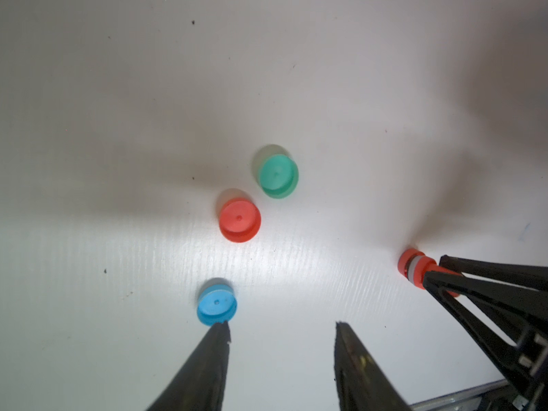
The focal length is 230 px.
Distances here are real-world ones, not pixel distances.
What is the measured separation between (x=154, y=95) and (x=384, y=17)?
14.9 centimetres

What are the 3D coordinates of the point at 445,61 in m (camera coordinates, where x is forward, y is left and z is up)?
(0.169, -0.130, 0.102)

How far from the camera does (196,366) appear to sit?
0.233 ft

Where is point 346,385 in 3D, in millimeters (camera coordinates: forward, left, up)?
(79, -25, -59)

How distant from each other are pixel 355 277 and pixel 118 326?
0.175 meters

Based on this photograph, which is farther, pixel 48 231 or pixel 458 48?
pixel 458 48

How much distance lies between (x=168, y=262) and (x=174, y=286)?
0.016 metres

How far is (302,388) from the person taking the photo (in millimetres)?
212

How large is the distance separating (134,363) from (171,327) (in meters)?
0.032

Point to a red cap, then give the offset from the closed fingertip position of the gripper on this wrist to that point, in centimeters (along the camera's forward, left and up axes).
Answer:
(238, 220), offset (5.4, 2.6, 4.1)

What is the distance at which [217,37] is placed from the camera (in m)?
0.122

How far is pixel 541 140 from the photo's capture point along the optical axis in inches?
9.01

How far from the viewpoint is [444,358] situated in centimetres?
27.8

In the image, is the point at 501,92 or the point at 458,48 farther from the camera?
the point at 501,92

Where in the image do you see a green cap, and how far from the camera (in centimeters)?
(278, 175), 15.0 centimeters

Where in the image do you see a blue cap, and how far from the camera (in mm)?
(216, 305), 160 mm

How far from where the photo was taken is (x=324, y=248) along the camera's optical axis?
17.9 cm

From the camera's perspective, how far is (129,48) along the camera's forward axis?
0.371 ft

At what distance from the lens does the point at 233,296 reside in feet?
0.529

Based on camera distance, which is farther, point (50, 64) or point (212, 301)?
point (212, 301)
